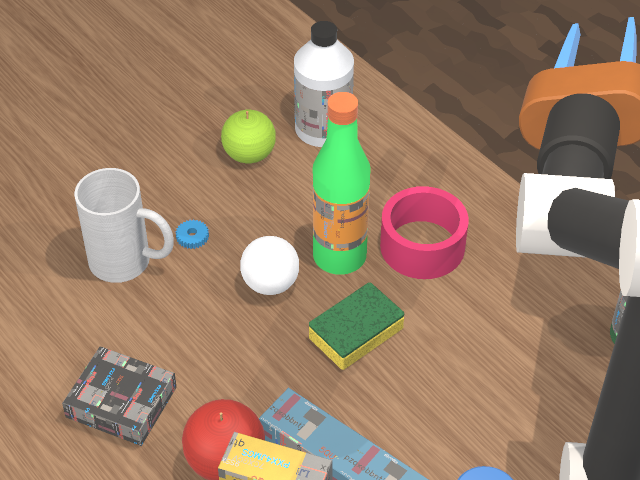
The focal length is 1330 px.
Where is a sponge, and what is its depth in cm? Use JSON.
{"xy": [356, 325], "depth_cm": 138.2}
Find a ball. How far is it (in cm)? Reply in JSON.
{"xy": [269, 265], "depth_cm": 139.8}
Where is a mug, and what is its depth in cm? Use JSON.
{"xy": [117, 231], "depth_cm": 139.4}
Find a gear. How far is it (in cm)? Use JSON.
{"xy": [192, 239], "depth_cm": 148.5}
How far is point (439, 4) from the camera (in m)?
3.027
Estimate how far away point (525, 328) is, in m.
1.415
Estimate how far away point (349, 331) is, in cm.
137.7
